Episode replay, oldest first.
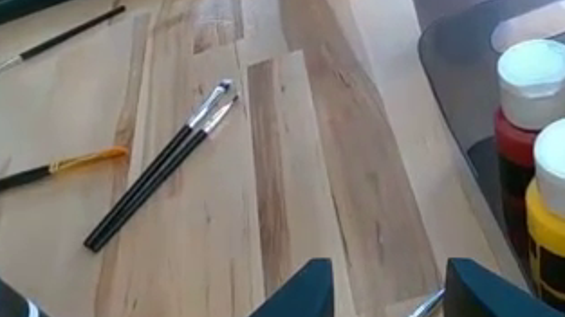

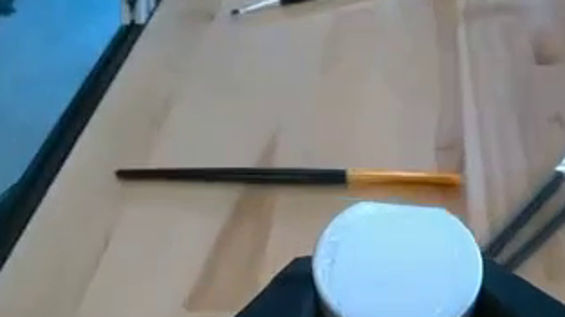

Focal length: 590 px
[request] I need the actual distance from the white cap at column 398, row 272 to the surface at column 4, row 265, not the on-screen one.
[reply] roughly 26.4 centimeters
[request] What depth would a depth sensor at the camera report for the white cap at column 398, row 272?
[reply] roughly 8.9 centimeters
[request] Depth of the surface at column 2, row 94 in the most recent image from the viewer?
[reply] roughly 201.5 centimeters
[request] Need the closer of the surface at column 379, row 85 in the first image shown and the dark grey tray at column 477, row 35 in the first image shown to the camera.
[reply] the dark grey tray at column 477, row 35 in the first image shown
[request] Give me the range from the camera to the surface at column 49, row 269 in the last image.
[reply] roughly 29.3 centimeters
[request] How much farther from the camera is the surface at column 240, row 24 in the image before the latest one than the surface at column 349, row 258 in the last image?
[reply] 40.0 centimeters
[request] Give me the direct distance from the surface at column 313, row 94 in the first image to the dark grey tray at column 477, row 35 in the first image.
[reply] roughly 14.2 centimeters
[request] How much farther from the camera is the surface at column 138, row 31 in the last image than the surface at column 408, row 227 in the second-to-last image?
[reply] 15.0 centimeters
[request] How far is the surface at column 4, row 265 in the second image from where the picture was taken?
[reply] roughly 30.0 centimeters
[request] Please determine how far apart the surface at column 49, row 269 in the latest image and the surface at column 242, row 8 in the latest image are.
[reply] roughly 23.7 centimeters
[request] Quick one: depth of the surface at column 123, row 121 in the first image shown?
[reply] roughly 44.9 centimeters
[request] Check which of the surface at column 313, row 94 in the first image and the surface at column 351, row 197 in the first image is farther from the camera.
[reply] the surface at column 313, row 94 in the first image
